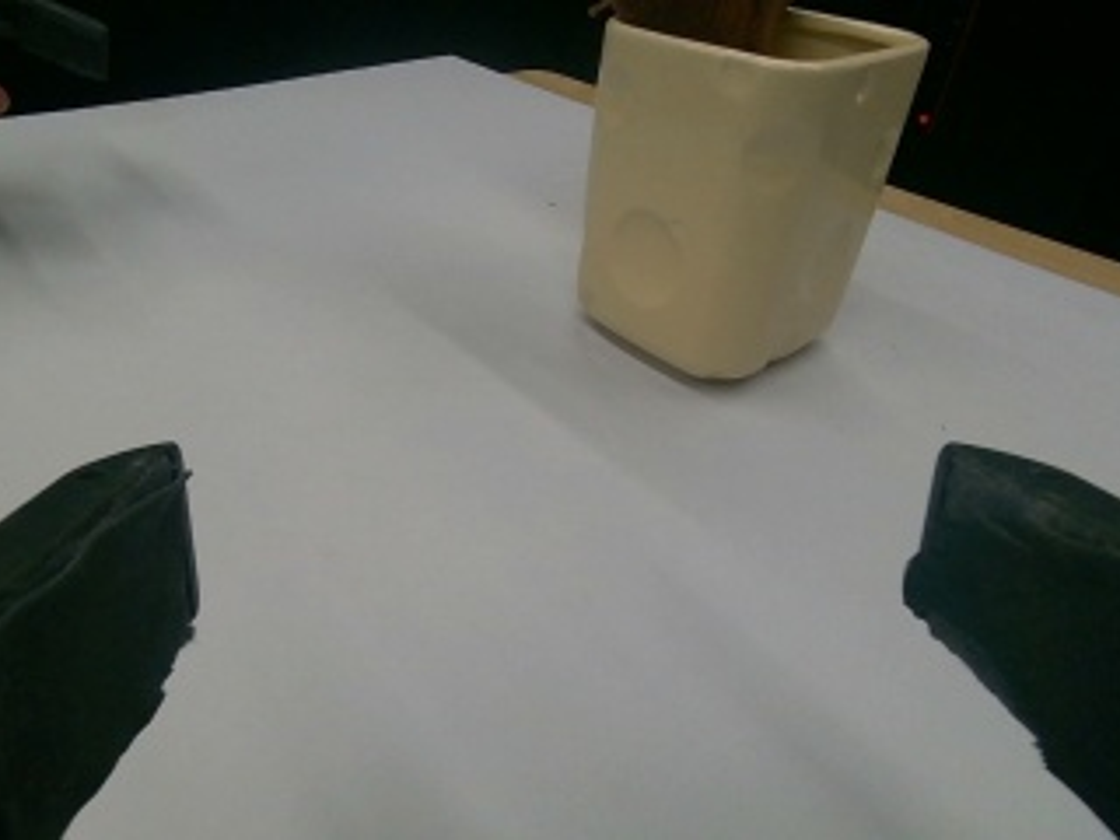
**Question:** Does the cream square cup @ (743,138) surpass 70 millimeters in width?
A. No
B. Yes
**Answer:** B. Yes

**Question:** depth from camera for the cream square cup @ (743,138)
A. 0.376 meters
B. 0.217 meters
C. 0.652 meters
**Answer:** B. 0.217 meters

